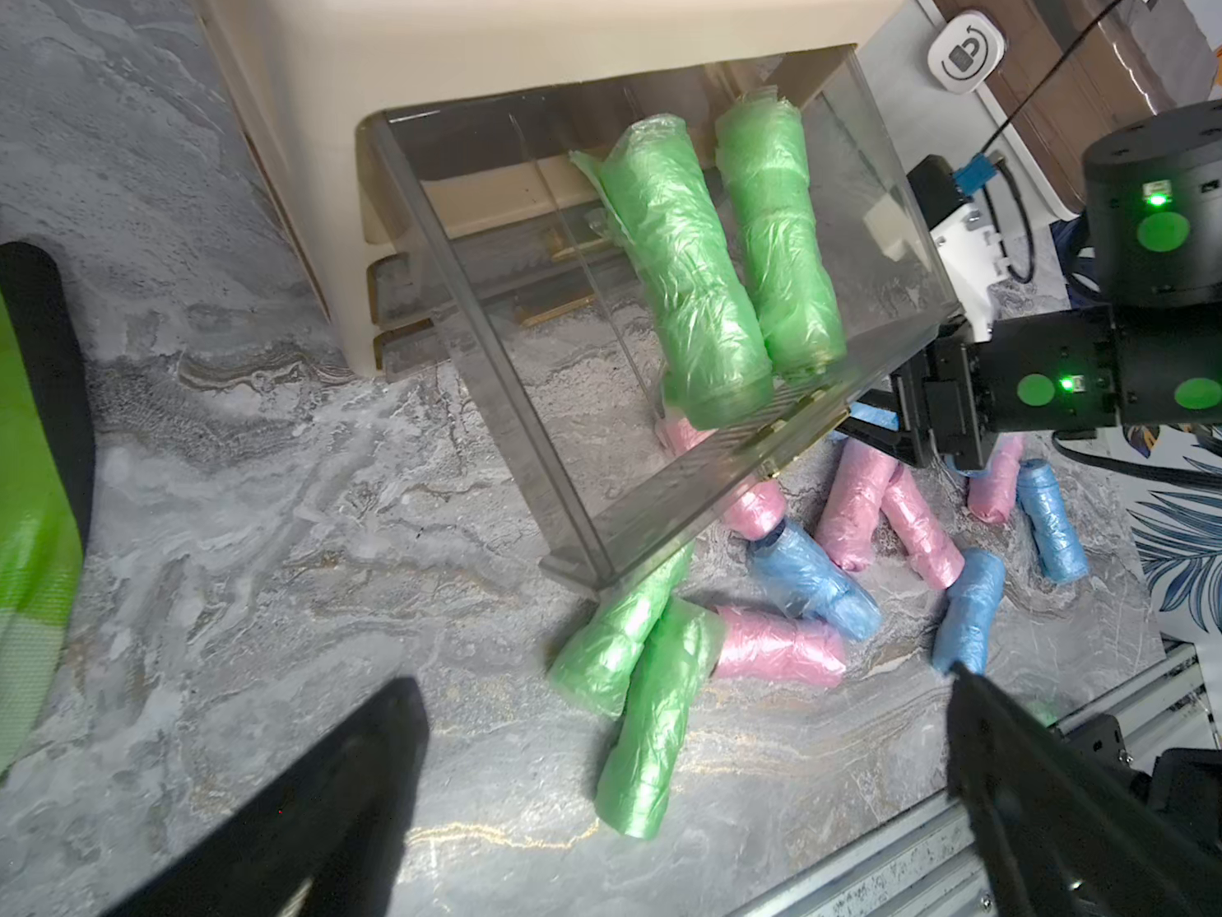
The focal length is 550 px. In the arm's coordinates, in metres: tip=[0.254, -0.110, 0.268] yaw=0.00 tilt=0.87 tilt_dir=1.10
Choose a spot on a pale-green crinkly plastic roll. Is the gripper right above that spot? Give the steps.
Pale-green crinkly plastic roll: pixel (761, 153)
Spot straight below the gripper: (476, 613)
Error right in the picture ≈ 0.068 m
Error up in the picture ≈ 0.176 m
Picture right, in the arm's axes = (cos(yaw), sin(yaw)) = (cos(0.00), sin(0.00)) = (1.000, 0.000)
Picture up, in the arm's axes = (-sin(yaw), cos(yaw)) = (0.000, 1.000)
Move = error right × picture right + error up × picture up = 0.068 × (1.000, 0.000) + 0.176 × (0.000, 1.000) = (0.068, 0.176) m
New position = tip + move = (0.254, -0.110) + (0.068, 0.176) = (0.322, 0.066) m
Length of the move = √(0.068² + 0.176²) = 0.189 m
Lined up (within 0.02 m)? 0.189 ≥ 0.02, so no
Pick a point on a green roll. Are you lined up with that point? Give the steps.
Green roll: pixel (684, 644)
Spot straight below the gripper: (476, 613)
Error right in the picture ≈ 0.115 m
Error up in the picture ≈ -0.018 m
Picture right, in the arm's axes = (cos(yaw), sin(yaw)) = (cos(0.00), sin(0.00)) = (1.000, 0.000)
Picture up, in the arm's axes = (-sin(yaw), cos(yaw)) = (0.000, 1.000)
Move = error right × picture right + error up × picture up = 0.115 × (1.000, 0.000) + (-0.018) × (0.000, 1.000) = (0.115, -0.018) m
New position = tip + move = (0.254, -0.110) + (0.115, -0.018) = (0.369, -0.128) m
Length of the move = √(0.115² + (-0.018)²) = 0.116 m
Lined up (within 0.02 m)? 0.116 ≥ 0.02, so no
